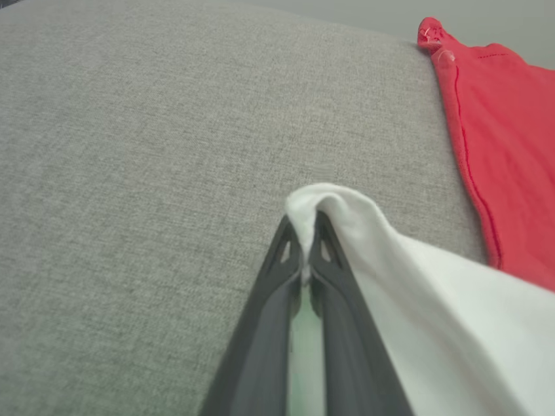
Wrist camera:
Comparing the surface at [375, 196] with the surface at [227, 318], the object at greater depth is the surface at [375, 196].
Comparing the surface at [68, 194] with the surface at [428, 86], the object at greater depth is the surface at [428, 86].
Comparing the surface at [342, 33] with the surface at [75, 274], the object at greater depth is the surface at [342, 33].
The straight-line distance between the surface at [21, 342] and the surface at [68, 194] is 2.3 in.
